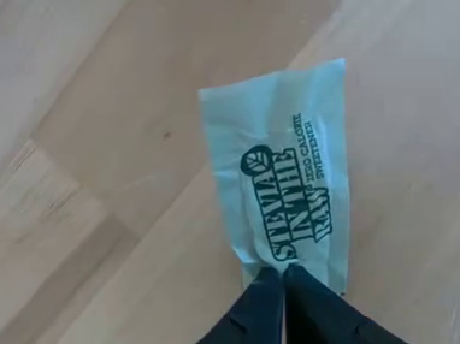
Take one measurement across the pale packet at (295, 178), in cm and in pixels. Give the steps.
Actual span ≈ 3.5 cm
Endpoints: (214, 180), (347, 177)
Apparent span = √((347 − 214)² + (180 − 177)²) = 133 px
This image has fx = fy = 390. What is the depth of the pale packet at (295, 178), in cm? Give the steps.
Distance = focal length × actual span ÷ apparent span = 390 × 3.5 ÷ 133 = 10.3 cm
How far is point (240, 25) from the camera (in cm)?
10.3
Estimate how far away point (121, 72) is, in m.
0.107
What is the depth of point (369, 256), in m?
0.104
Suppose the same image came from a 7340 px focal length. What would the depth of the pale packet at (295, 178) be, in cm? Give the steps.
Distance = focal length × actual span ÷ apparent span = 7340 × 3.5 ÷ 133 = 193.2 cm
